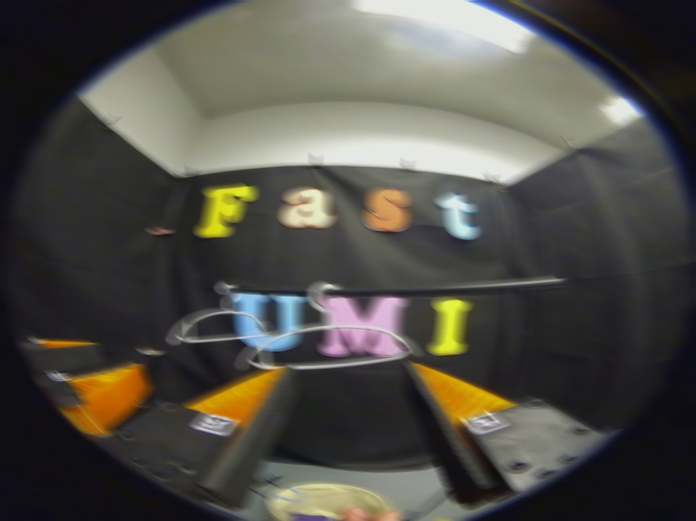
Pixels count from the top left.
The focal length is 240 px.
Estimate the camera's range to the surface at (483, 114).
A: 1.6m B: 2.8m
A
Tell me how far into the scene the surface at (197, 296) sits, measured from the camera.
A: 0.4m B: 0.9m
B
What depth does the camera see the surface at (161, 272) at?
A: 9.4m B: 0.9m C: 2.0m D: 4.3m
B
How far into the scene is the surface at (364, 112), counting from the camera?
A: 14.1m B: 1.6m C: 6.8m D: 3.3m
B
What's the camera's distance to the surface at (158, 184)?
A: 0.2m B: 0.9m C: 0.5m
B
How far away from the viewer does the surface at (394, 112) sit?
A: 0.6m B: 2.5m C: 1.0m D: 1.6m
D
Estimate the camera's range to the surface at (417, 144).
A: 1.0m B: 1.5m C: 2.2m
B
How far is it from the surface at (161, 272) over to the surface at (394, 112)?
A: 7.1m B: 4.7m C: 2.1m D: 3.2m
C
